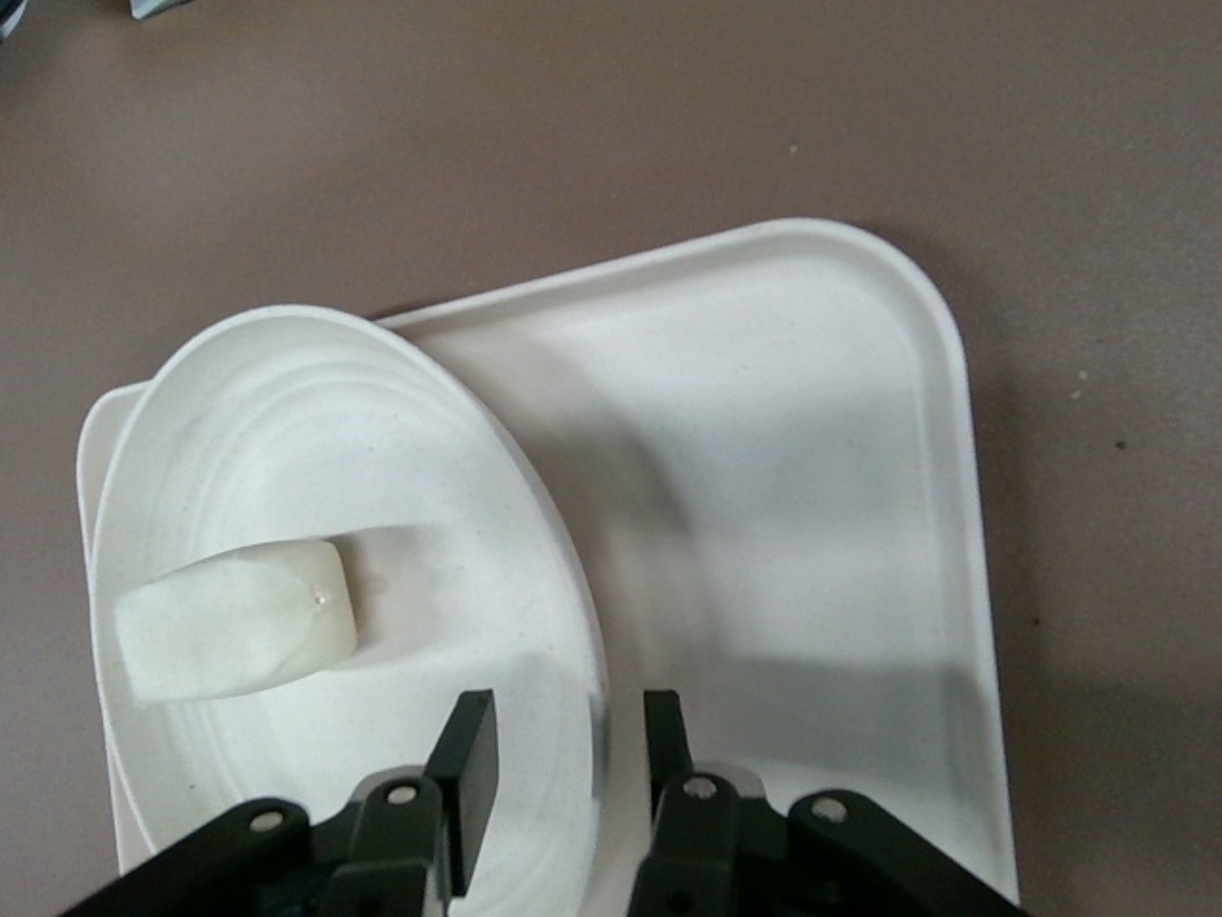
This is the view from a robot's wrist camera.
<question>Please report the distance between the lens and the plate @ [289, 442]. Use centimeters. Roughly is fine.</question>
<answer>23 cm</answer>
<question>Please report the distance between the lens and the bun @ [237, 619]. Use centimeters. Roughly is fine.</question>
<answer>18 cm</answer>
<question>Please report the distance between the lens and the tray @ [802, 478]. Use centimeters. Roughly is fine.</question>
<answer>16 cm</answer>
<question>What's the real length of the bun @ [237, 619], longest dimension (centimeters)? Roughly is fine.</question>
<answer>6 cm</answer>
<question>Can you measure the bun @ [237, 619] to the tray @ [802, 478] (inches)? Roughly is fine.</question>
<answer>5 in</answer>
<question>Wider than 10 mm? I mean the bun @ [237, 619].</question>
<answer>yes</answer>
